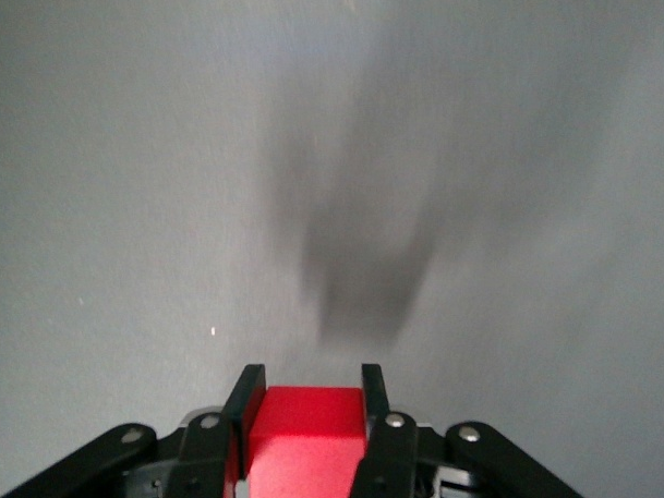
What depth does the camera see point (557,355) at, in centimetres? 20.9 cm.
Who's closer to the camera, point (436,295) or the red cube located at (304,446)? The red cube located at (304,446).
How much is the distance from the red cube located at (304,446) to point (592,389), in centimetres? 16.9 cm.
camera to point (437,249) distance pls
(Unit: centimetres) 19.4 cm.
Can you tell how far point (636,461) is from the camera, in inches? 8.9 in.
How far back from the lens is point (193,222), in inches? 7.5 in.
